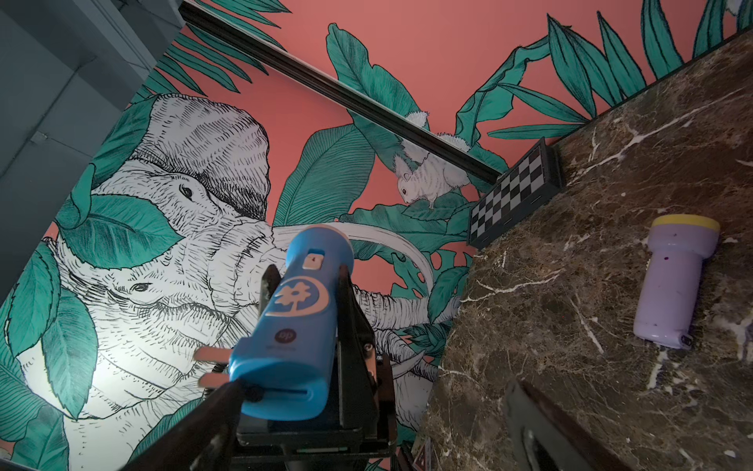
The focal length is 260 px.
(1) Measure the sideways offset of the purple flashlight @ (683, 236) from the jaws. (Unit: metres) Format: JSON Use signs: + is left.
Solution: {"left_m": -0.302}
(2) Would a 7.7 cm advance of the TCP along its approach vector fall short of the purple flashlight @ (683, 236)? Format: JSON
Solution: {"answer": true}
